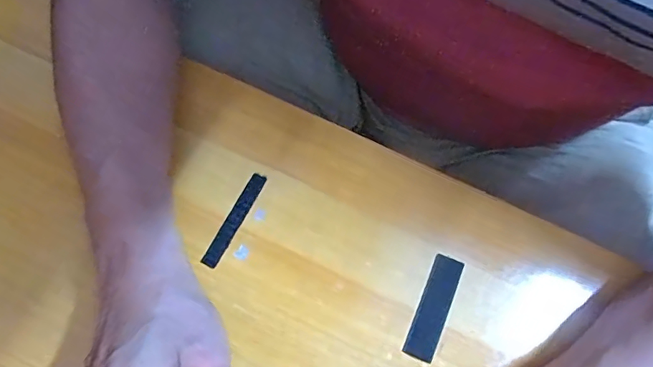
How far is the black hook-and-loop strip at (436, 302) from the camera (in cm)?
32.2
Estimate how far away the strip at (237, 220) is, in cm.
33.7
